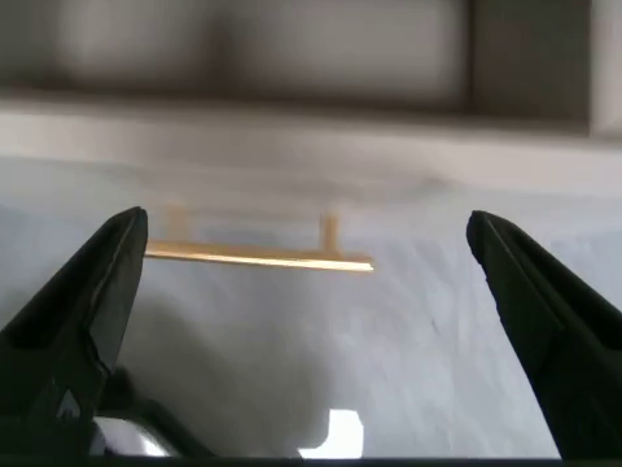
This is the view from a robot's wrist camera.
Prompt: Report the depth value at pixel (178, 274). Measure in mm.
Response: Roughly 652 mm

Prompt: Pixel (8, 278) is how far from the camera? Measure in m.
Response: Roughly 0.649 m

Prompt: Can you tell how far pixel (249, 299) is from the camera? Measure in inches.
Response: Roughly 25.6 in

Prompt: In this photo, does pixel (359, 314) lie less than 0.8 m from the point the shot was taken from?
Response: Yes

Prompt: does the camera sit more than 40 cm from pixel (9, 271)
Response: Yes

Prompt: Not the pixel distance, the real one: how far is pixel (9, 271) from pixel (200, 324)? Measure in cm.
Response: Roughly 32.9 cm

